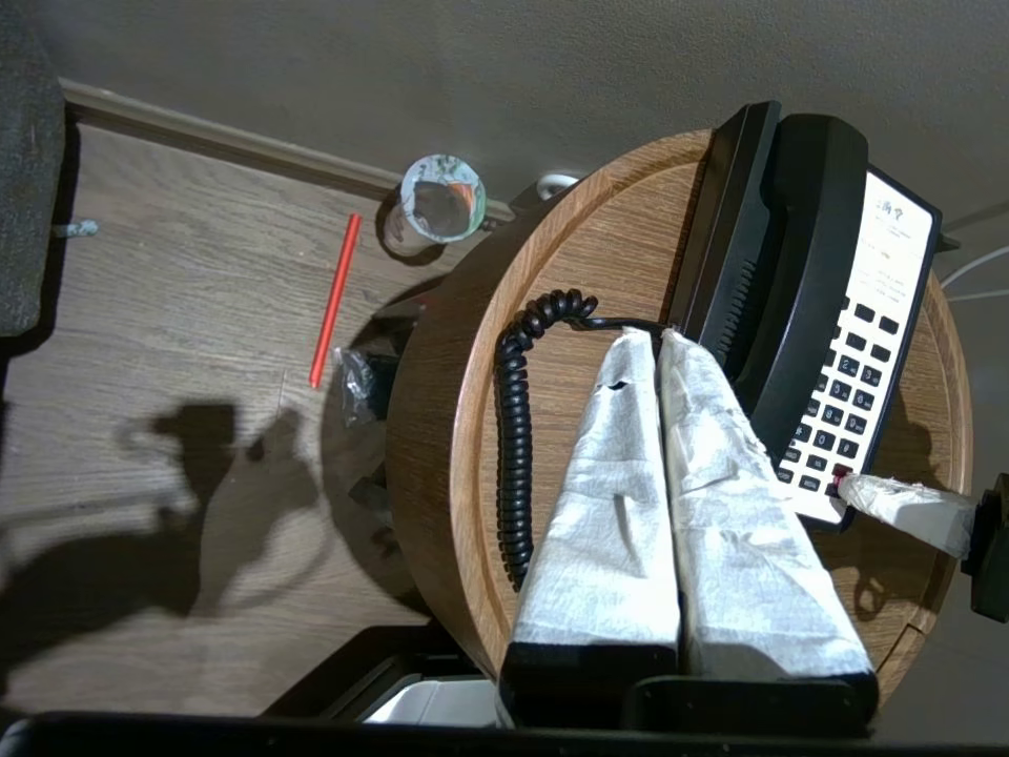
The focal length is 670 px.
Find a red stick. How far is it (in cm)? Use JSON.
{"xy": [333, 300], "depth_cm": 87.7}
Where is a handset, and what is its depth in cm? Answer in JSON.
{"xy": [799, 264], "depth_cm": 32.9}
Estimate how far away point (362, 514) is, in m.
0.893
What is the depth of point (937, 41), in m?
0.434
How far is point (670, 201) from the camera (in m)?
0.392
